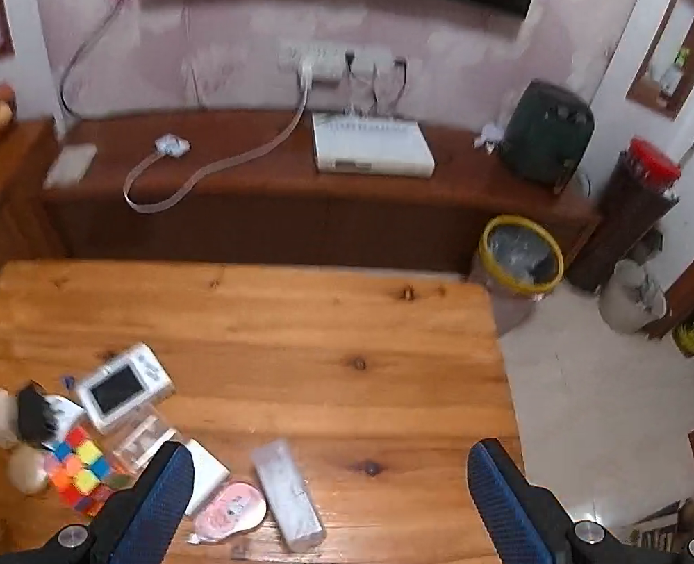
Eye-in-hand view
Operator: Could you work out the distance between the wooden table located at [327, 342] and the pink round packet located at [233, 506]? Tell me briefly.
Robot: Straight line: 19.2 cm.
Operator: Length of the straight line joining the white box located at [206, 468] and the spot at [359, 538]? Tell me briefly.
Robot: That's roughly 14.3 cm.
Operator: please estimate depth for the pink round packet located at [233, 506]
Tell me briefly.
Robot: The camera is 30.4 cm from the pink round packet located at [233, 506].
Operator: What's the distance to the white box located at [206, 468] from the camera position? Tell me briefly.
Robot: About 31.2 cm.
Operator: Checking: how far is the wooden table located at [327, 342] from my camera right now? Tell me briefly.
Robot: Maybe 43.6 cm.
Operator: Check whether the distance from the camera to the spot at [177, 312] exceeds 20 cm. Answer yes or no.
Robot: yes
